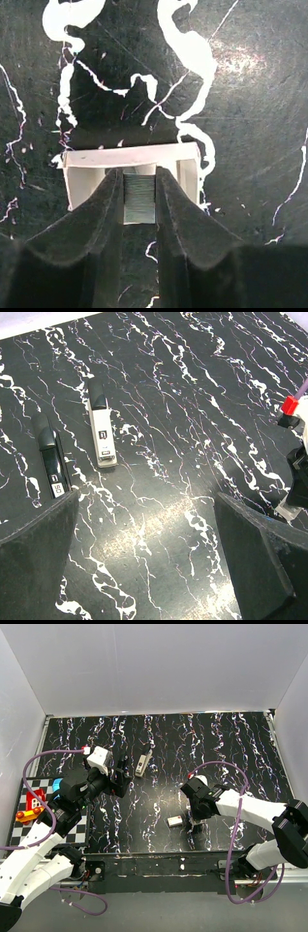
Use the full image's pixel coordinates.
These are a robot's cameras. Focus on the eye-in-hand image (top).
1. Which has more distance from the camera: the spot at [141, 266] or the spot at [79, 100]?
the spot at [141, 266]
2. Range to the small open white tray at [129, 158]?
15.1 centimeters
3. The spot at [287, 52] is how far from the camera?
14.1 centimeters
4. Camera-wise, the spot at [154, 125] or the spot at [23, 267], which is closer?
the spot at [23, 267]
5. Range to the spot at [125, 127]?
15.3 centimeters
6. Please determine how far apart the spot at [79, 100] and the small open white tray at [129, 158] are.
3.0 centimeters
